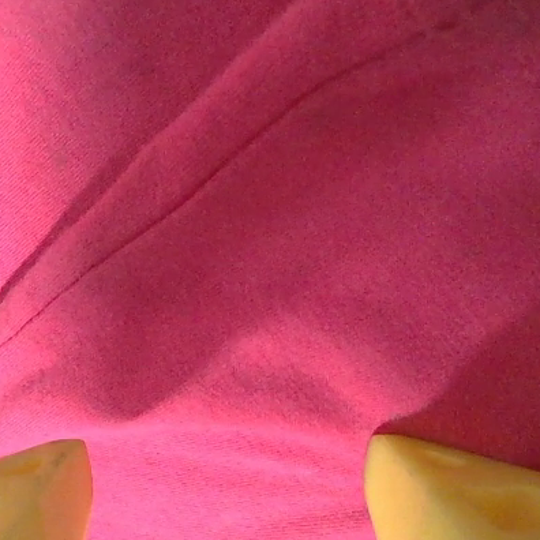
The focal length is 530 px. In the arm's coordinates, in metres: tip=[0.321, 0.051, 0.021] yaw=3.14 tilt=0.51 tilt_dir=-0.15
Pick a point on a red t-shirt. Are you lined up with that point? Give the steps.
Red t-shirt: at (236, 205)
Going straight down, the gripper lands at: (244, 445)
Gap right in the image ≈ -0.005 m
Gap up in the image ≈ 0.043 m
Image right, in the arm's axes = (cos(yaw), sin(yaw)) = (cos(3.14), sin(3.14)) = (-1.000, 0.002)
Image up, in the arm's axes = (-sin(yaw), cos(yaw)) = (-0.002, -1.000)
Move = gap right · image right + gap up · image up = -0.005 · (-1.000, 0.002) + 0.043 · (-0.002, -1.000) = (0.005, -0.043) m
Goal = tip + move = (0.321, 0.051) + (0.005, -0.043) = (0.326, 0.008) m
Length of the move = √(0.005² + (-0.043)²) = 0.043 m
Lined up (within 0.02 m)? 0.043 ≥ 0.02, so no
